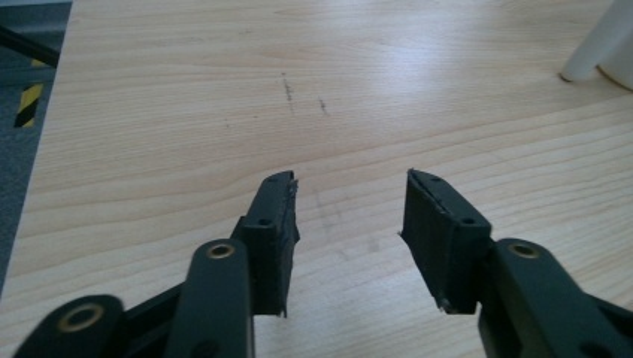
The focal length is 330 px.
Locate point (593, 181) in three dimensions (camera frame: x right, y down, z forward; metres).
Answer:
(0.171, 0.001, 0.199)

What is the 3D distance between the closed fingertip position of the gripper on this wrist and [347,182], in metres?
0.075

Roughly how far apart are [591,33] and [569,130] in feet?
0.241

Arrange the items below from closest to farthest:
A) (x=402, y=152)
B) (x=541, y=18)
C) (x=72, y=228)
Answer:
(x=72, y=228), (x=402, y=152), (x=541, y=18)

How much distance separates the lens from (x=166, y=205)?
0.171 meters

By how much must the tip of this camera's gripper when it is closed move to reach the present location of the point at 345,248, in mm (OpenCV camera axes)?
(5, 33, 52)

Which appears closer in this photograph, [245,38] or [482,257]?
[482,257]

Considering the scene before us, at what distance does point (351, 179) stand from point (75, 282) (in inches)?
5.67

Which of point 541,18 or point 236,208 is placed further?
point 541,18

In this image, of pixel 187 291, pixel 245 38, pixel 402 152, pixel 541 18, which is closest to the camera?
pixel 187 291

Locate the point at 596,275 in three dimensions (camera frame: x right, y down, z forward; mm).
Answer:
(143, 49, 164)

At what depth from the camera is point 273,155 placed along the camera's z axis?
19.3cm

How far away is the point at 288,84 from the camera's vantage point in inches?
9.03

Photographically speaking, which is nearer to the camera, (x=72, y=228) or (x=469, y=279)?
(x=469, y=279)

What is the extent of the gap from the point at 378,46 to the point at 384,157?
0.113 meters

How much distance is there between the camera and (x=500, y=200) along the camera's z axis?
18.6cm

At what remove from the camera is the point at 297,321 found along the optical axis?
143 millimetres

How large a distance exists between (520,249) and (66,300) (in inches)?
6.87

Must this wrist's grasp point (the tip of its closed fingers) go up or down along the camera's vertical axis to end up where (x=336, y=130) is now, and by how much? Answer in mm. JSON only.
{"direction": "up", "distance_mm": 33}

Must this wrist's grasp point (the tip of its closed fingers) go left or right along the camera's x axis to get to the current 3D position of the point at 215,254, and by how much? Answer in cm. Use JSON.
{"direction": "left", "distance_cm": 3.2}

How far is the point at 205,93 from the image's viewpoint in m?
0.219

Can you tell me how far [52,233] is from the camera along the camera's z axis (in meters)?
0.158

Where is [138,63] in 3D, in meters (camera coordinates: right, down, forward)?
(-0.129, -0.084, 0.232)

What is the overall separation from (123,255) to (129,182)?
43mm

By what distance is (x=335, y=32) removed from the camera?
0.884ft

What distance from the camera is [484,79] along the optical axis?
248 millimetres

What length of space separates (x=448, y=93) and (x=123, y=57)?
0.239m
